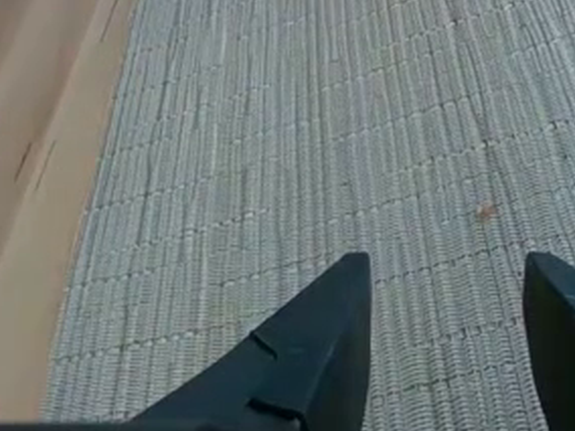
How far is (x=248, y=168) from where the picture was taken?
221mm

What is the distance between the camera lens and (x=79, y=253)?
23.3 cm

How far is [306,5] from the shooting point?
10.16 inches

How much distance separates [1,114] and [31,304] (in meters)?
0.113

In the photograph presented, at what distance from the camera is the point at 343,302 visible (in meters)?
0.085

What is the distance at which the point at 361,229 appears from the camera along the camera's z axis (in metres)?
0.187

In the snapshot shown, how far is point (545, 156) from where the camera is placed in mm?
173

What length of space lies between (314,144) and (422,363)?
8.5cm

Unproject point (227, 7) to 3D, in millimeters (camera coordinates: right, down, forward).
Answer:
(-24, -88, 280)

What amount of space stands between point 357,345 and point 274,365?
0.020 meters

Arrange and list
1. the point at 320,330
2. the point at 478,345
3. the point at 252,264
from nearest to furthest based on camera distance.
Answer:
the point at 320,330
the point at 478,345
the point at 252,264

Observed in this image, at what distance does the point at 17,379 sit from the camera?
8.39 inches

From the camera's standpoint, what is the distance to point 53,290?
228mm

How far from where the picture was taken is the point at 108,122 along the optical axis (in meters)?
0.269

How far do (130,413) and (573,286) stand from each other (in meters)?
0.137

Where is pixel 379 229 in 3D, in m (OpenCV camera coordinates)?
(0.027, 0.004, 0.184)

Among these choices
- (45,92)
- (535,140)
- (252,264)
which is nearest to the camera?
(535,140)

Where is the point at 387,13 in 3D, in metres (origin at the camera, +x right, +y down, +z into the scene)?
(0.037, -0.074, 0.234)

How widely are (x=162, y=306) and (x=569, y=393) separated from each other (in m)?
0.141

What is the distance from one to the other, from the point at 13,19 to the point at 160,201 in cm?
18.4

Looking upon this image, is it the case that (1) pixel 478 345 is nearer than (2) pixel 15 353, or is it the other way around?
(1) pixel 478 345

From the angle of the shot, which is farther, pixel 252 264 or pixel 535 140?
pixel 252 264

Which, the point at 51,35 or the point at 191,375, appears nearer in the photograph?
the point at 191,375
